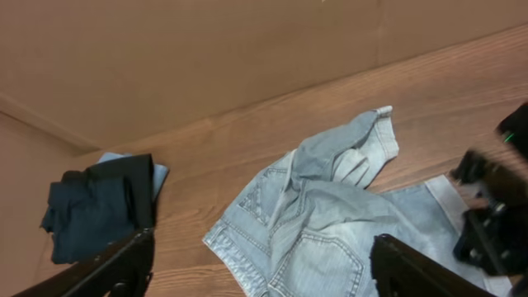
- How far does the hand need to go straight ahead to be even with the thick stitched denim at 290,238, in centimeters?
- 25.3 centimeters.
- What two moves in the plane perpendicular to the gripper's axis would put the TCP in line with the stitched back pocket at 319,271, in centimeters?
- Right 8.8 centimeters, down 29.3 centimeters.
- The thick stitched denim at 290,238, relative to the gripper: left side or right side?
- Right.
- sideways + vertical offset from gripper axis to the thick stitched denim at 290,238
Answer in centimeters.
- Right 4.1 centimeters, down 24.6 centimeters.
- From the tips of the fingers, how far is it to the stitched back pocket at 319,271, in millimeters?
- 382 millimeters.
